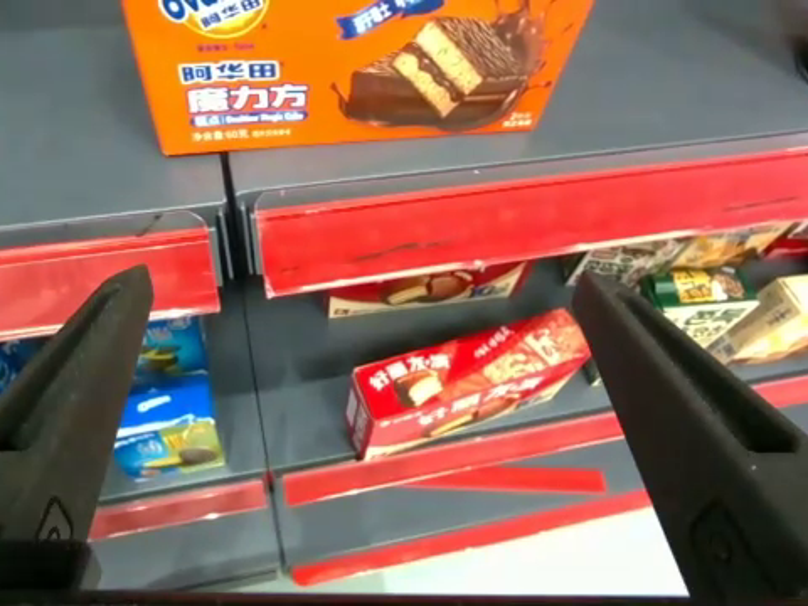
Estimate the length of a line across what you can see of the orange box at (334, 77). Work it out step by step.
Actual span ≈ 18.3 cm
Edges: (142, 77), (556, 77)
Span in pixels = 556 − 142 = 414 px
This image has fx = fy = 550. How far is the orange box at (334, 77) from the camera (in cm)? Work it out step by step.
Depth = focal length × actual span ÷ span in pixels = 550 × 18.3 ÷ 414 = 24.3 cm
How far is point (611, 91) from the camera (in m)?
0.298
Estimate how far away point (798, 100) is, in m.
0.302
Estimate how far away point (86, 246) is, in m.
0.235
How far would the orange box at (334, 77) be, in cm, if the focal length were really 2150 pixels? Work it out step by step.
Depth = focal length × actual span ÷ span in pixels = 2150 × 18.3 ÷ 414 = 95.0 cm
